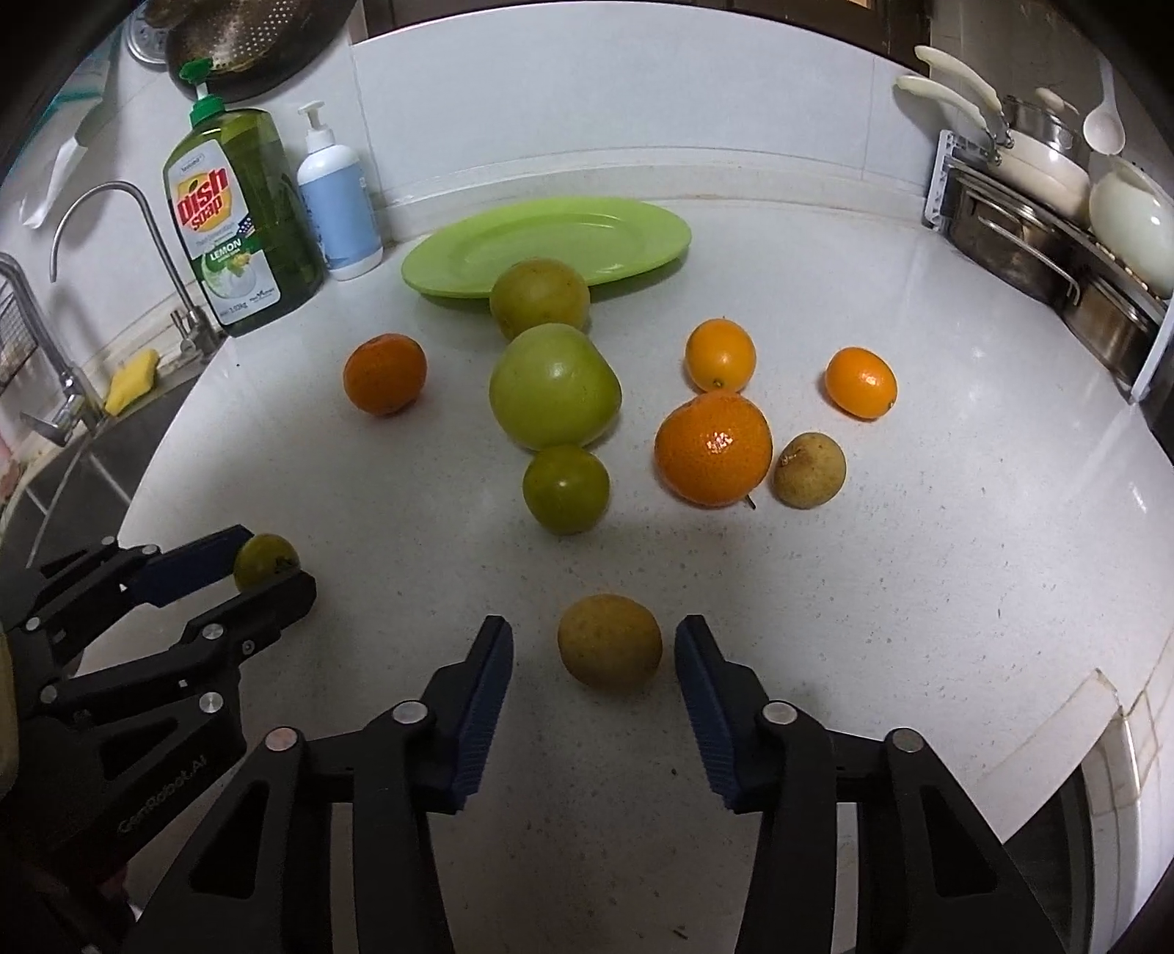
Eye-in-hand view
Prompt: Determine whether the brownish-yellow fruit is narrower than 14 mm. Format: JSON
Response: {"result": false}

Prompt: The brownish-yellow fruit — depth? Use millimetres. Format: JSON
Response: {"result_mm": 110}

